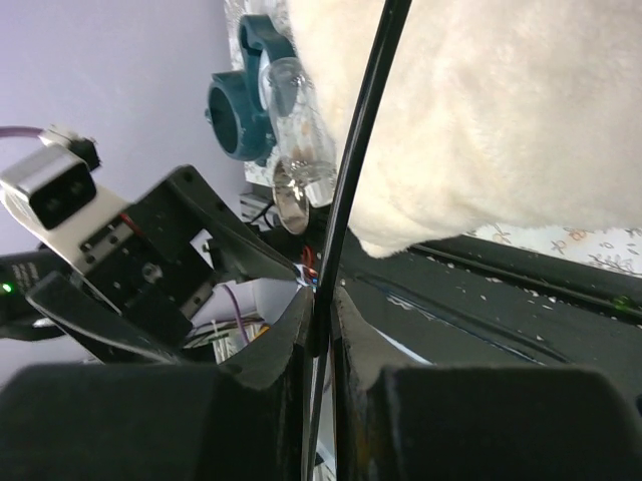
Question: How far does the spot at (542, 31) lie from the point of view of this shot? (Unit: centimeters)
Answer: 16.4 centimeters

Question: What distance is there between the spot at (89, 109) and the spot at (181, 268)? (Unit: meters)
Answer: 0.584 meters

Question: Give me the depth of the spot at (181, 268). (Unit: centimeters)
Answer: 30.3 centimeters

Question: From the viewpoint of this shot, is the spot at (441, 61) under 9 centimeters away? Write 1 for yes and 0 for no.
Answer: 0

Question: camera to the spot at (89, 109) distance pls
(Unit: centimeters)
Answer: 71.2 centimeters

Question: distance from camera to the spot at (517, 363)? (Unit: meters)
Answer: 0.326 meters

